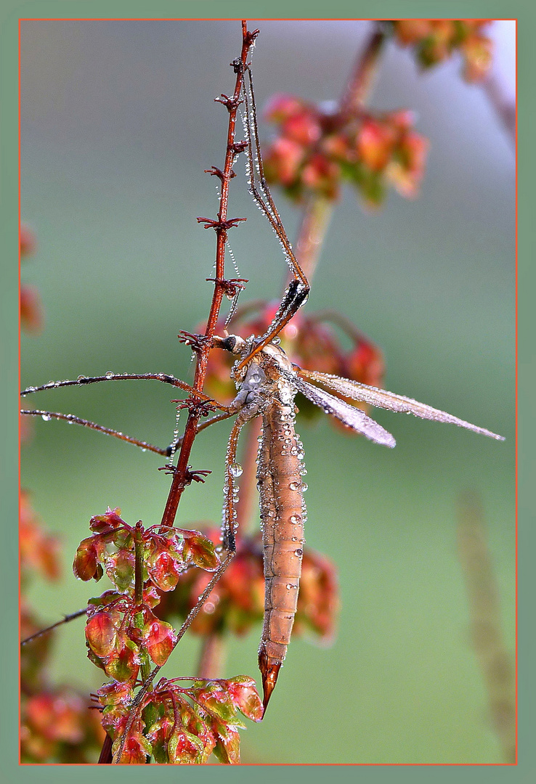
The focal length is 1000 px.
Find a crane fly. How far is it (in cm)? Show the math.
Location: (276, 437)
Endpoints: (248, 70), (266, 700)
Size in pixels = sqrt((266 - 248)**2 + (700 - 70)**2) = 630 px
True size ~ 4.4 cm
Distance from the camera = focal length * true size / size in pixels = 1000 * 4.4 / 630 = 7.0 cm
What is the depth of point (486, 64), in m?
0.093
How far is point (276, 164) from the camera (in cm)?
9.1
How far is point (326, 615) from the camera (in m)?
0.086
